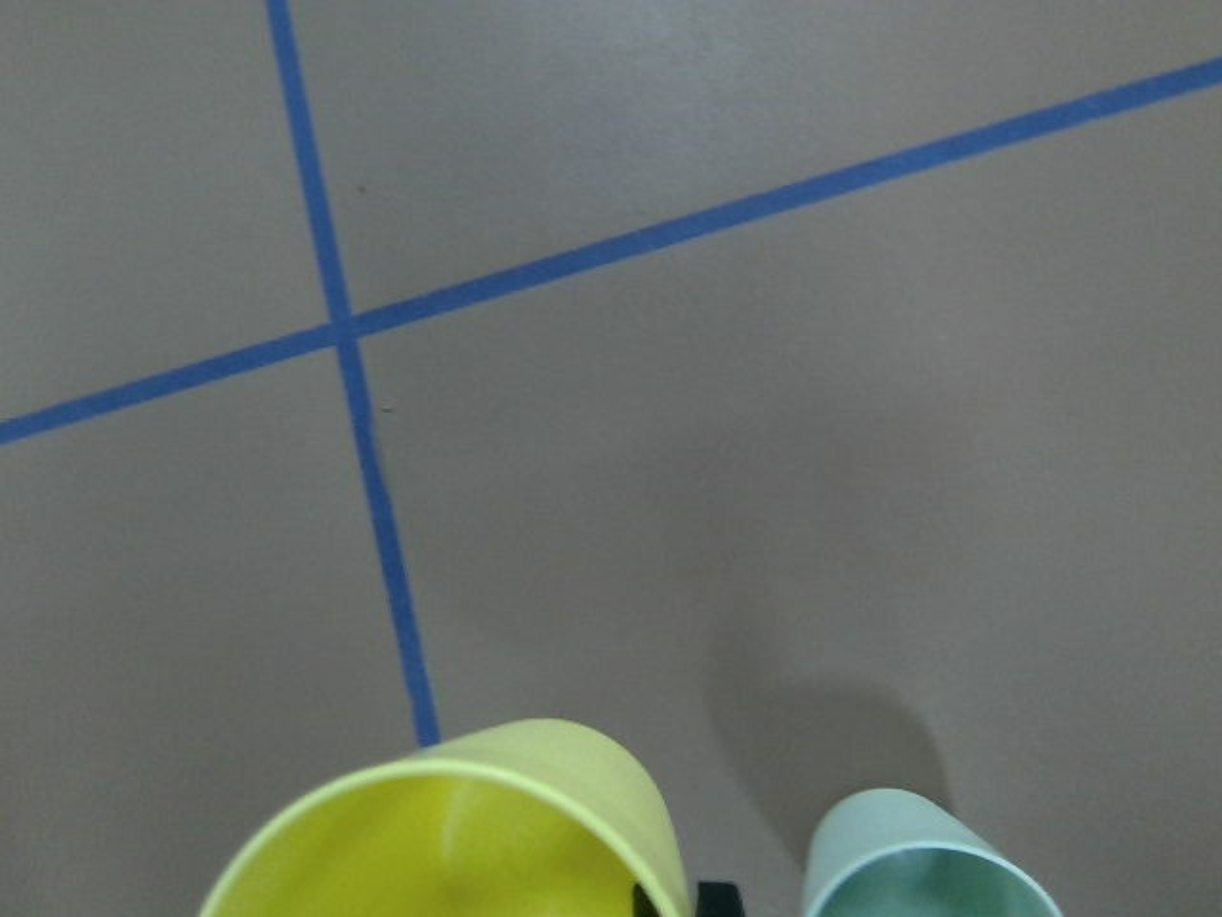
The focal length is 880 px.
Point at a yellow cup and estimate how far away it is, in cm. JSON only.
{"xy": [531, 816], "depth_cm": 21.4}
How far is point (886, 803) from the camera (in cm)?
31.3
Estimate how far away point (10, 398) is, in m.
0.39
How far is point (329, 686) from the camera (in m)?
0.37
